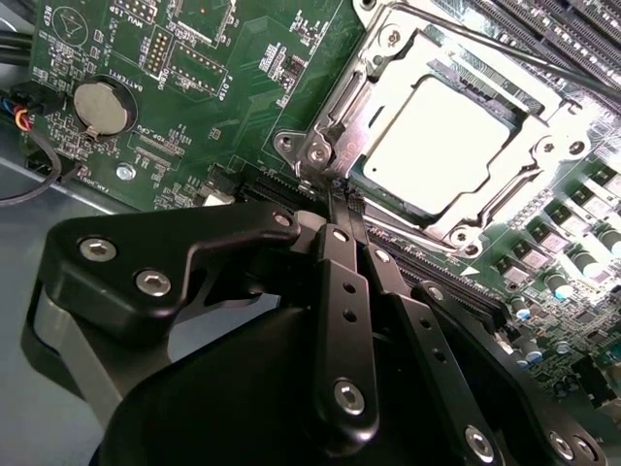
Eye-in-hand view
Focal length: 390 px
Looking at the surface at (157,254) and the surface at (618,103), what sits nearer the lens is the surface at (157,254).
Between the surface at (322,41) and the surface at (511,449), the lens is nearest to the surface at (511,449).
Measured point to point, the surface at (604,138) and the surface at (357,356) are 13.3 cm apart.
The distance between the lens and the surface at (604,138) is 14.0 cm.
